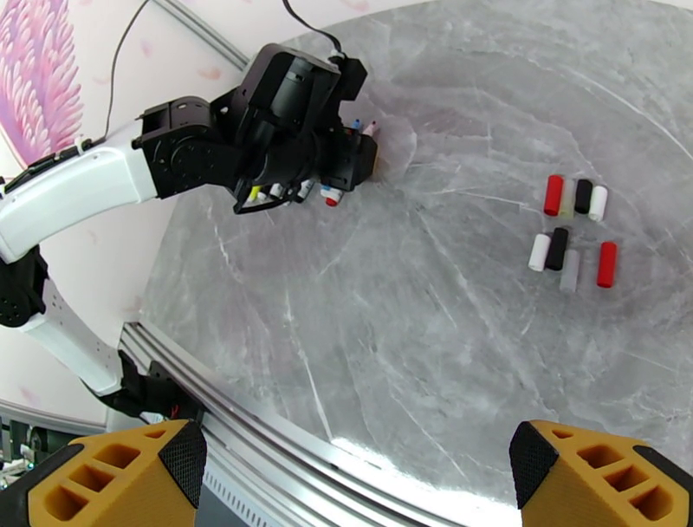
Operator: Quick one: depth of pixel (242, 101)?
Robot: Around 26.5 centimetres
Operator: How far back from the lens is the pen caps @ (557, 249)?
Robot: Around 29.0 centimetres
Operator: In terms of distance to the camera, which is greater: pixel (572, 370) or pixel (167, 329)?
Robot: Pixel (167, 329)
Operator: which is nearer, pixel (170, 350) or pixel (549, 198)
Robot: Pixel (549, 198)
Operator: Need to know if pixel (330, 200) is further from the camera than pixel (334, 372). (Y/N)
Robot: Y
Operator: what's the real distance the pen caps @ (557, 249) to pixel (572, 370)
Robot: Around 10.8 centimetres
